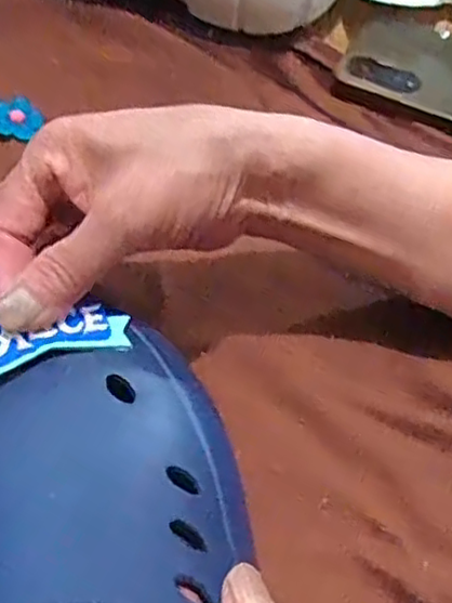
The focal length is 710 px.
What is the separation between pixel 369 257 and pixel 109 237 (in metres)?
0.108

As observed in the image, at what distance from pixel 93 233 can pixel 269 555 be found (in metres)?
0.141

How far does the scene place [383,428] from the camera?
11.96 inches

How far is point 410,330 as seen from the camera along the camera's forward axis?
12.98 inches

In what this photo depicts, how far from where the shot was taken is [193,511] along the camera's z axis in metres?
0.233

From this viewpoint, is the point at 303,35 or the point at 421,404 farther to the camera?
the point at 303,35

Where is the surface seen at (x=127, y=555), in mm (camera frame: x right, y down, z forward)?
(-28, 73, 206)

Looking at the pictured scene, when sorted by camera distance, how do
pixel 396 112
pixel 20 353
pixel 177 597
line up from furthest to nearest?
1. pixel 396 112
2. pixel 20 353
3. pixel 177 597

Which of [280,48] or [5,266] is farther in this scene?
[280,48]

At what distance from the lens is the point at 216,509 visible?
240 mm

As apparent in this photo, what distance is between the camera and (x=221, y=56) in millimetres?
421

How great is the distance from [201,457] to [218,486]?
1.2 centimetres

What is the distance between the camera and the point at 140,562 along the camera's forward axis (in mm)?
206

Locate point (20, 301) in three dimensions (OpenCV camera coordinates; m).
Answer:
(-0.070, 0.000, 0.248)

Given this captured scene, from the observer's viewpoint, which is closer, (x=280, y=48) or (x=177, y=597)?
(x=177, y=597)

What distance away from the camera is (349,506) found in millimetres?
286

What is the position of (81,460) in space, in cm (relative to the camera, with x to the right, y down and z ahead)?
(-4.7, 5.2, 23.3)

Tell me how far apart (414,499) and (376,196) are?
12.4 cm

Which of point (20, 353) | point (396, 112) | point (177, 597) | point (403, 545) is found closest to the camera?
point (177, 597)

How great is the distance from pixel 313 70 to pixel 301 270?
0.130m

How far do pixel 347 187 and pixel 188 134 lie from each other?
6.5 centimetres

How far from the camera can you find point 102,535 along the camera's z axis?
212mm

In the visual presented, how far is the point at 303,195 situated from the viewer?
27.4cm
